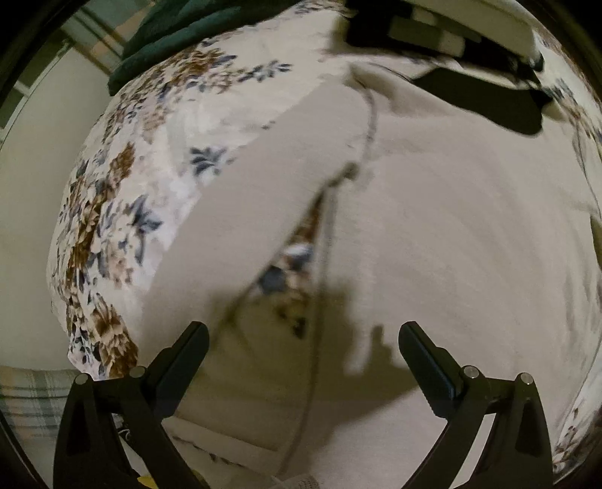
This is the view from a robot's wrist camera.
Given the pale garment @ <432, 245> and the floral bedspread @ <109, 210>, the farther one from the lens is the floral bedspread.
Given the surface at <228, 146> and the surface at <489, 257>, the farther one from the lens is the surface at <228, 146>.
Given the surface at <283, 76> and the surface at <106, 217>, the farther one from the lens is the surface at <106, 217>.
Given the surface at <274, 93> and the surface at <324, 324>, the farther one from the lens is the surface at <274, 93>.
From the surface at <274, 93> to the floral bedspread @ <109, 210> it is 14 in.
